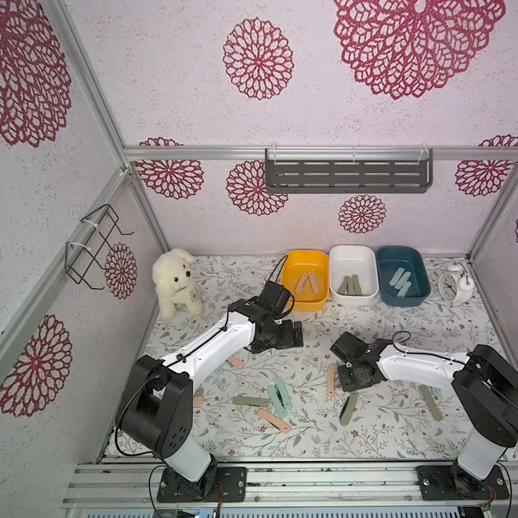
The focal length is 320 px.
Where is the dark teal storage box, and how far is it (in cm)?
(390, 259), 119.1 cm
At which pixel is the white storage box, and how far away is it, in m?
(348, 260), 1.217 m
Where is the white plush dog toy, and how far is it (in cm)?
(174, 283), 93.0 cm
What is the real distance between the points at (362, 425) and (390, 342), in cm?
30.6
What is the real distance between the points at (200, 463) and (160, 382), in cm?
24.1
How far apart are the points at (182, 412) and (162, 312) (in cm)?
67.1
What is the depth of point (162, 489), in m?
0.74
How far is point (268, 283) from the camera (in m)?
0.72
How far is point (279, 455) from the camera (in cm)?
80.1
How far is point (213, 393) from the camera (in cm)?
90.1
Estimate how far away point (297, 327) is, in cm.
81.9
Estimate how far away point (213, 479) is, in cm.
68.4
